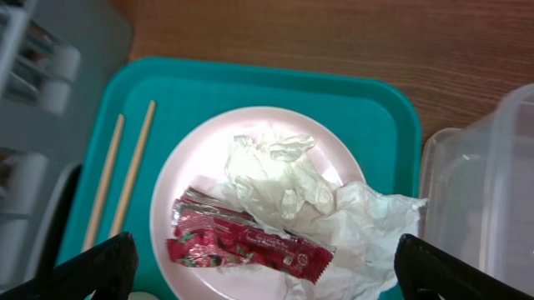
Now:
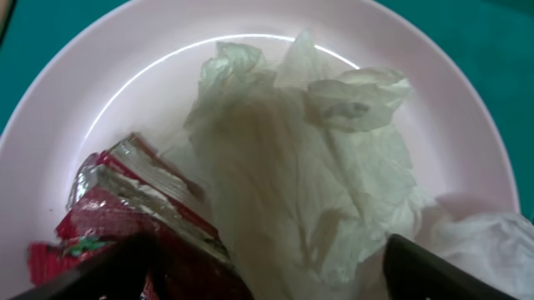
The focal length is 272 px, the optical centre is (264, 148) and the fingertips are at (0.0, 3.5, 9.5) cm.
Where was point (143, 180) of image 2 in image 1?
[201, 203]
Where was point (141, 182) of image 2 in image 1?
[200, 204]
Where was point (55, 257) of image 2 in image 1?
[176, 243]
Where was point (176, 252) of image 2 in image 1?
[223, 223]
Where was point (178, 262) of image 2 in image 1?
[224, 227]
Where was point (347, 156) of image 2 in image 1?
[289, 171]
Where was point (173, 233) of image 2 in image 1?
[219, 217]
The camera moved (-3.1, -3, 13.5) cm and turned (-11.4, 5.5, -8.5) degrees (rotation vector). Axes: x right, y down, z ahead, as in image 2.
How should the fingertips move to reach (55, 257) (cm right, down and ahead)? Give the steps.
In image 1: (176, 243)
Lens distortion: small
Without the rotation = (176, 243) rotated by (11.4, -5.5, 8.5) degrees = (142, 172)
Shift in x = 142 - 55 = 87 px
Pixels from centre = 142 - 264 = -122 px
Depth = (focal length * move right - pixels from centre * move ahead) / shift = (272 * (-3.1) - (-122) * 13.5) / 87 = (-843.2 - (-1647)) / 87 = 803.8 / 87 = 9.2 cm
Right of the camera = (x - centre x) * depth / focal length = (55 - 264) * 9.2 / 272 = -7.1 cm
Down from the camera = (y - centre y) * depth / focal length = (257 - 148) * 9.2 / 272 = 3.7 cm
Offset = (right, down, depth) - fingertips = (-7.1, 3.7, 9.2) - (0.0, 3.5, 9.5) = (-7.1, 0.2, -0.3) cm
Is that point where the fingertips would close? no
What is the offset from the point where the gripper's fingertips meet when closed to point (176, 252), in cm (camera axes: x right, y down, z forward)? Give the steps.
In image 1: (223, 223)
Lens distortion: small
Without the rotation = (223, 223) rotated by (11.4, -5.5, 8.5) degrees = (191, 160)
Shift in y = 160 - 252 = -92 px
Pixels from centre = 160 - 148 = 12 px
Depth = (focal length * move down - pixels from centre * move ahead) / shift = (272 * (-3) - 12 * 13.5) / (-92) = (-816 - 162) / (-92) = -978 / (-92) = 10.6 cm
Right of the camera = (x - centre x) * depth / focal length = (176 - 264) * 10.6 / 272 = -3.4 cm
Down from the camera = (y - centre y) * depth / focal length = (252 - 148) * 10.6 / 272 = 4.1 cm
Offset = (right, down, depth) - fingertips = (-3.4, 4.1, 10.6) - (0.0, 3.5, 9.5) = (-3.4, 0.6, 1.1) cm
Is that point where the fingertips would close? maybe
